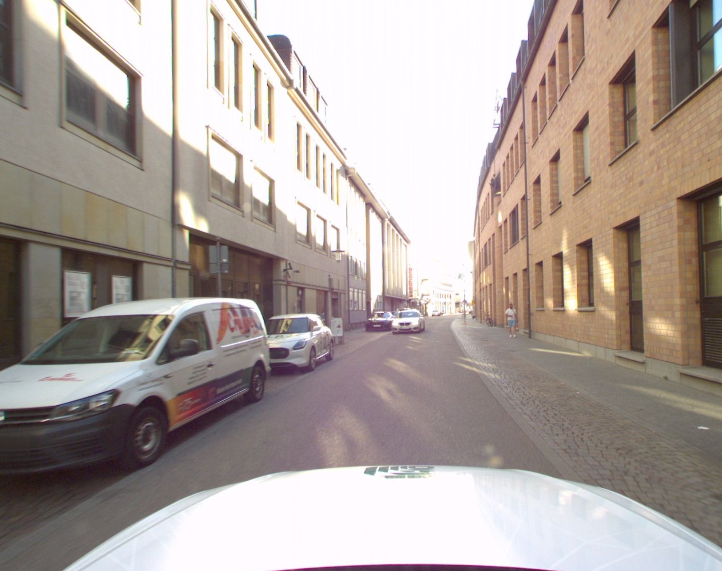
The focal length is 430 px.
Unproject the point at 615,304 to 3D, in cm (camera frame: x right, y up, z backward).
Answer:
(662, -49, -1070)

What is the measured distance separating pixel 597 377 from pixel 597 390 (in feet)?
4.90

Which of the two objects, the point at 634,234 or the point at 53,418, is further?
the point at 634,234

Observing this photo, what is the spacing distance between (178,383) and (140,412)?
0.79 meters

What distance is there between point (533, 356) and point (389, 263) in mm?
39021

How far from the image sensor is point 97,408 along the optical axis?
14.3ft

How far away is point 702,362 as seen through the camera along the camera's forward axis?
755 centimetres

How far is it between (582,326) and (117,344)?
1257cm

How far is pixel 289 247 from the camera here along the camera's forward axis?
68.6 feet

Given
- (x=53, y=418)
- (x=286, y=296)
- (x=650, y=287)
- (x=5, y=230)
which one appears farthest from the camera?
(x=286, y=296)

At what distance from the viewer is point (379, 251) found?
151ft

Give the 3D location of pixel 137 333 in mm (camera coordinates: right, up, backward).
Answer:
(-3466, -758, -7014)

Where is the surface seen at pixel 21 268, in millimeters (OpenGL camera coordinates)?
(-5554, 267, -7565)

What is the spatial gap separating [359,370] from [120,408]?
6400 millimetres

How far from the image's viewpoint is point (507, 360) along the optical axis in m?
11.9

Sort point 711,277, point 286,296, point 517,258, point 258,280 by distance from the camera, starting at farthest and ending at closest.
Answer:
point 517,258 > point 286,296 > point 258,280 > point 711,277

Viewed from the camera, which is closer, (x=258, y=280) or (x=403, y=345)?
(x=403, y=345)

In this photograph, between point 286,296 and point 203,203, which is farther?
point 286,296

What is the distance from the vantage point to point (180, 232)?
12.3m

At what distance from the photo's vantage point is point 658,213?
8.52m

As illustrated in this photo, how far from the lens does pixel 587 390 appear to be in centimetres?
744

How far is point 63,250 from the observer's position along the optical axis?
8451 millimetres

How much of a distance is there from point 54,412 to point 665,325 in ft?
32.3
